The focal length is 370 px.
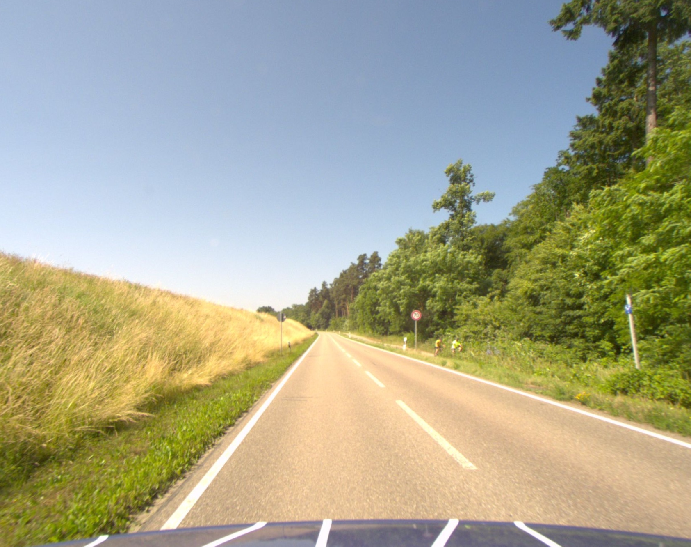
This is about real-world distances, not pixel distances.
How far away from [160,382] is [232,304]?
32.7 meters

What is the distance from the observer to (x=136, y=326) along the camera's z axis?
12.7 m

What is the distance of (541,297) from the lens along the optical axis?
25922 millimetres

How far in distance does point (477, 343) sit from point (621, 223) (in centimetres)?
2022

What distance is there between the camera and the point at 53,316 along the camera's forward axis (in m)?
9.04

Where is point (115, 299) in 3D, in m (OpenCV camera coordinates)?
(-8.61, 0.98, 13.59)

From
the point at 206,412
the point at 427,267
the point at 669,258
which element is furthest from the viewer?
the point at 427,267

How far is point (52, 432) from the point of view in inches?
185

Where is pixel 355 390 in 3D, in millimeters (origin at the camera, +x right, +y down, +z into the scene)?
(270, 3203, 9849)

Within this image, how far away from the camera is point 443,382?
10866 mm

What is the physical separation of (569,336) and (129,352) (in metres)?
24.5

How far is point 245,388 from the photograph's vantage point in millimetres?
9693

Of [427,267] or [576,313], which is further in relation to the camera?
[427,267]

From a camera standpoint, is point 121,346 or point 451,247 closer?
point 121,346

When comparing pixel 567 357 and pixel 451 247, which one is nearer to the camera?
pixel 567 357

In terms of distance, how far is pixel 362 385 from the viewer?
10.8 m

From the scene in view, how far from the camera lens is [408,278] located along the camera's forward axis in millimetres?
40079

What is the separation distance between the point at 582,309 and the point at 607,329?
8.49ft

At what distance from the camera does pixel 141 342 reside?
9975mm

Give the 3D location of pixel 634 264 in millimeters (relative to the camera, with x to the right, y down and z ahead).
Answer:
(6553, -129, 8953)

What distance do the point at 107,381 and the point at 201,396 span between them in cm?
235

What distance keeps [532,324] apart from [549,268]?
432 centimetres

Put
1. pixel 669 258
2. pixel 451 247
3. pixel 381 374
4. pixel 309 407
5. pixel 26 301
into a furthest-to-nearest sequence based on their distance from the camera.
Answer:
1. pixel 451 247
2. pixel 381 374
3. pixel 26 301
4. pixel 669 258
5. pixel 309 407
